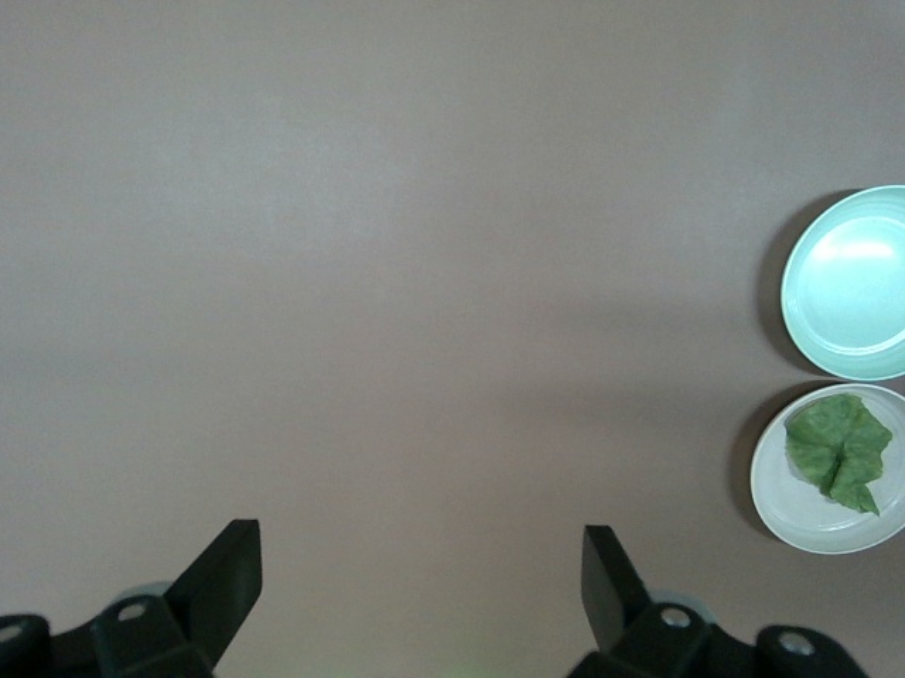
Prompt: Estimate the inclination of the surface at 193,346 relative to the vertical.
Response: About 90°

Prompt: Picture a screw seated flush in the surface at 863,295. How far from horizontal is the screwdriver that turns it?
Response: About 89°

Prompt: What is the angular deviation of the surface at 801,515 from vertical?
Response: About 86°

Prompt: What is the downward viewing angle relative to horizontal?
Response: About 80°

